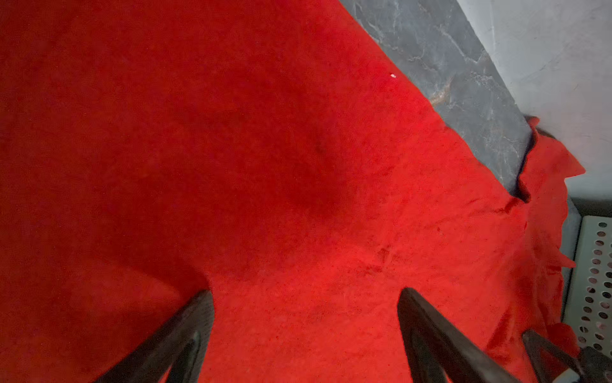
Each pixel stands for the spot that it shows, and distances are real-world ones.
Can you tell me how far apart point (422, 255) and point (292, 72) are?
0.15 metres

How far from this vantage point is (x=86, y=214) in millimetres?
74

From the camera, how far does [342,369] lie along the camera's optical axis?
0.13 meters

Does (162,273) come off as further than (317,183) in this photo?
No

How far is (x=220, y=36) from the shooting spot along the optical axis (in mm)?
91

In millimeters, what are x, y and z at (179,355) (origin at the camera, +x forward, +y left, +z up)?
(74, 44, -56)

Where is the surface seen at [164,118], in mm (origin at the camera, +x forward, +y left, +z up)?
(82, 54, 23)

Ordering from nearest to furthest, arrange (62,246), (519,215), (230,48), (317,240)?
1. (62,246)
2. (230,48)
3. (317,240)
4. (519,215)

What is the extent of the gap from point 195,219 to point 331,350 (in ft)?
0.34

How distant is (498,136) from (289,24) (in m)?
0.23

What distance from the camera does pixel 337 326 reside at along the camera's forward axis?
0.414 feet

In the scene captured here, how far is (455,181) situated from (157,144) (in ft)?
0.67

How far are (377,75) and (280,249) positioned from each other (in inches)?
4.40

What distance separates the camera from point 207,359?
0.09 metres

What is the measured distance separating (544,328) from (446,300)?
9.00 inches

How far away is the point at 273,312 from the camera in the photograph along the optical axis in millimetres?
107

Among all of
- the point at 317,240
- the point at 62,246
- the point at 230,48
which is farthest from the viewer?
the point at 317,240

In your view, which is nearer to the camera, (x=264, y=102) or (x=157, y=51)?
(x=157, y=51)

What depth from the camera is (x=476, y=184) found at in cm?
19.2

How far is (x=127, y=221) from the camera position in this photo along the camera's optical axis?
79mm

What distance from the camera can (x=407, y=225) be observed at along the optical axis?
151 millimetres

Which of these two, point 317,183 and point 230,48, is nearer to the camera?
point 230,48

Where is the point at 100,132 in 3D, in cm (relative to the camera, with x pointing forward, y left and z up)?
(7.4, 7.1, 1.6)
